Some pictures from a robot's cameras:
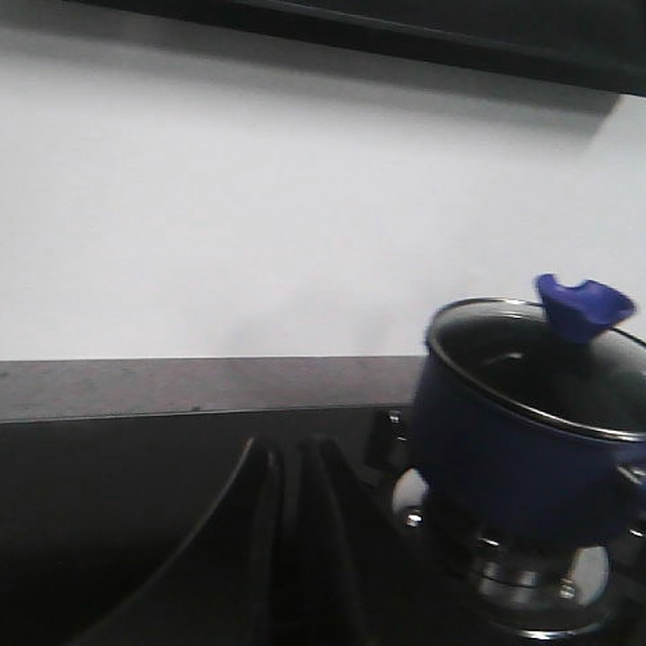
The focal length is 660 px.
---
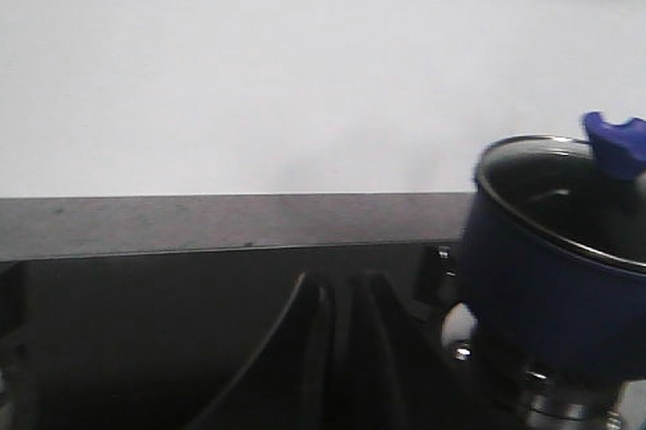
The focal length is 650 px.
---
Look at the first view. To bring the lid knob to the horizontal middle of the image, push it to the left.
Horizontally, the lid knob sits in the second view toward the right.
